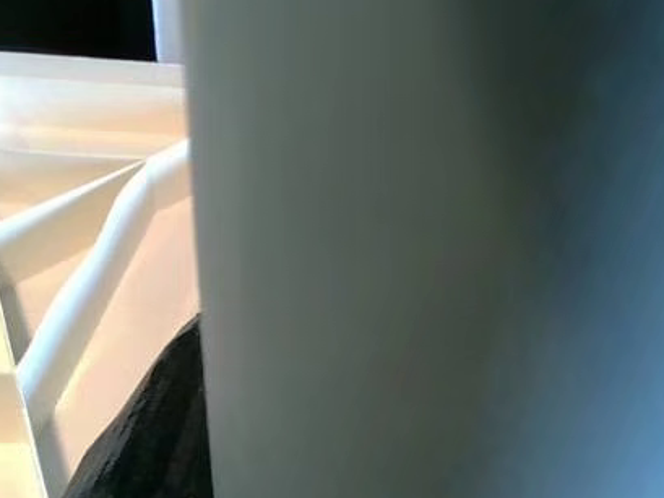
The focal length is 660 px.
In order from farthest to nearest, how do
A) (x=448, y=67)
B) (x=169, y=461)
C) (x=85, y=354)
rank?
(x=85, y=354), (x=169, y=461), (x=448, y=67)

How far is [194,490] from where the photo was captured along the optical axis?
61 mm

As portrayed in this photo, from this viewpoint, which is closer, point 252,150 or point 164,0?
point 252,150

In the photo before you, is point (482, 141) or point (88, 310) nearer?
point (482, 141)

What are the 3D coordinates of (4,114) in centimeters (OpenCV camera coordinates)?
(-20.4, -8.4, 40.3)

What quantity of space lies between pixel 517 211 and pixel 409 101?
0.011m

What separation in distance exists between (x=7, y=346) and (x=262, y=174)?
0.644 ft

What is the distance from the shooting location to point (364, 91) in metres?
0.044

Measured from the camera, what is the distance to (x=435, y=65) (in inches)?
1.66

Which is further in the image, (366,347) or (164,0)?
(164,0)

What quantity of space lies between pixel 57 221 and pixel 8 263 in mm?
34

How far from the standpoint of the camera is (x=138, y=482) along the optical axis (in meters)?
0.062

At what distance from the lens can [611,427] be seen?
0.172 feet

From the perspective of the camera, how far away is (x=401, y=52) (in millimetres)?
42

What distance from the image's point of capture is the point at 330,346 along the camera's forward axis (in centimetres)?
5.2

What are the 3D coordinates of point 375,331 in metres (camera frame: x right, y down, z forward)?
(0.003, 0.007, 0.051)

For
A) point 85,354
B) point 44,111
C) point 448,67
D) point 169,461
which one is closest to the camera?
point 448,67

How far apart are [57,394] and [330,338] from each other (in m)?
0.175

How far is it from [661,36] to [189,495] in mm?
54

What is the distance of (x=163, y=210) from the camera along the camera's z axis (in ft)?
1.048

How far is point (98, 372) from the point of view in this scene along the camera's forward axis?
0.212 meters

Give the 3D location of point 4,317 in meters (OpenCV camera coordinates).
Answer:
(-0.121, 0.025, 0.238)

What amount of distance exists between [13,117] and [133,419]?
0.391 metres
